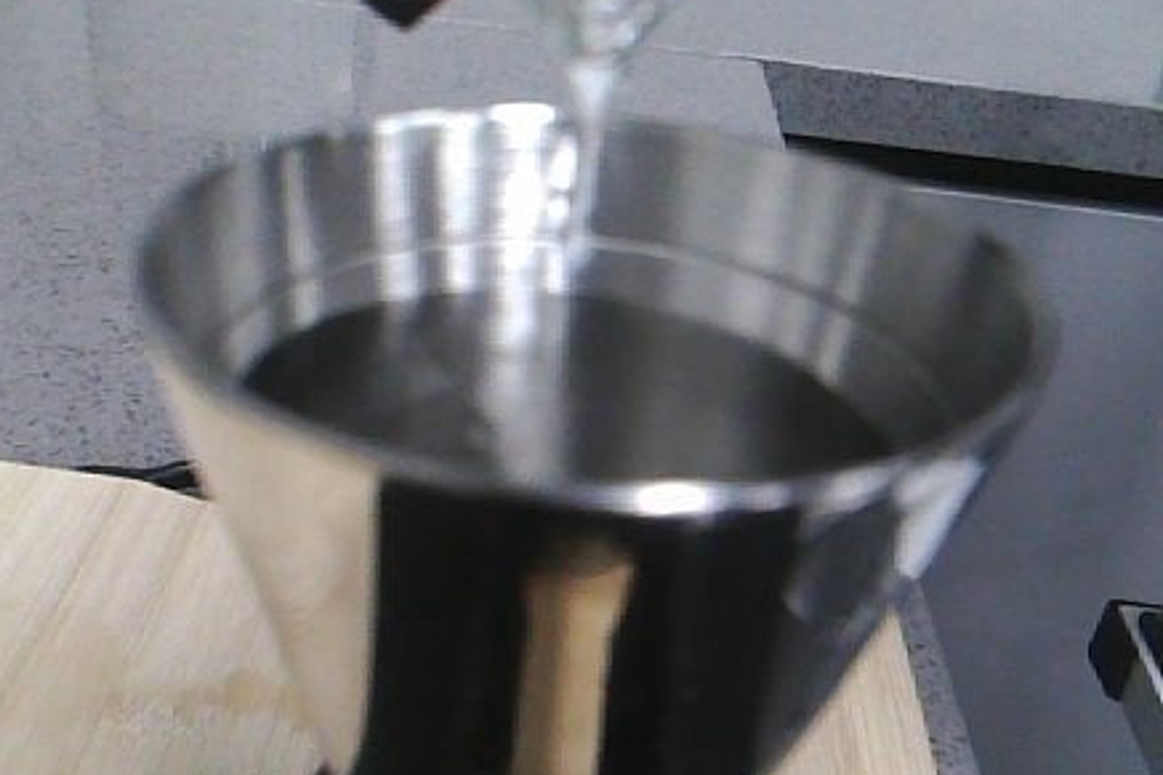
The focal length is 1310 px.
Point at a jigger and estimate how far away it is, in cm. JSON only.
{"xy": [576, 504], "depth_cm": 5.5}
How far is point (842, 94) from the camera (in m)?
0.73
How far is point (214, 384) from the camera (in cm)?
6.6
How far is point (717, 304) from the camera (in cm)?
10.8
